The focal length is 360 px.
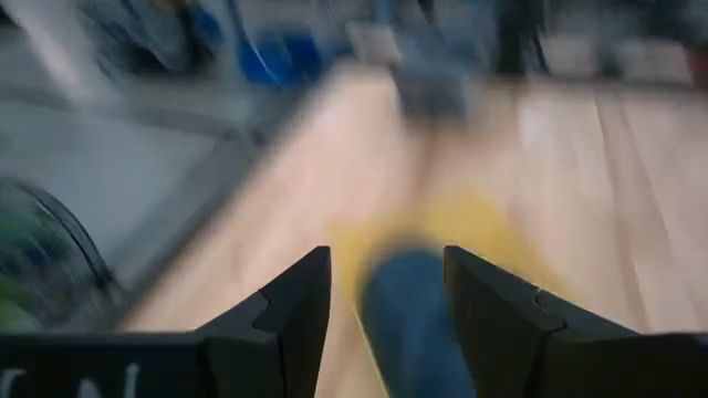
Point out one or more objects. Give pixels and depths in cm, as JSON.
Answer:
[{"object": "blurred hat", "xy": [415, 315], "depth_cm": 31.1}]

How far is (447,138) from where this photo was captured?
0.609m

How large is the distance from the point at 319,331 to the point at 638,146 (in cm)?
67.4

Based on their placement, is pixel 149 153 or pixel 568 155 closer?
pixel 568 155

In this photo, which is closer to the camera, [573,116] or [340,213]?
[340,213]

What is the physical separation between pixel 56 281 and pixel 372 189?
127.4cm

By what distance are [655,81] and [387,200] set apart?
1.988 feet

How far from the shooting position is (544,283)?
399 mm

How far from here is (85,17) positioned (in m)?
2.982

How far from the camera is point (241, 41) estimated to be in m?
3.119

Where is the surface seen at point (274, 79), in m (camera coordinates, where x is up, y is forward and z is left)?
(1.010, 2.923, 0.672)

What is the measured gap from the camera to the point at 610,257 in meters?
0.417

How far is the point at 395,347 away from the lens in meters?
0.309

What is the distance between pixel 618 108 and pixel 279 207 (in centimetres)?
62.9

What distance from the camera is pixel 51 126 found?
261.8 centimetres

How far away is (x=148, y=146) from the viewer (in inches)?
92.53

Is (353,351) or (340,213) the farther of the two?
(340,213)

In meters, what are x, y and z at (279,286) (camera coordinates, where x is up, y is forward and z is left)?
(-0.019, 0.078, 0.017)
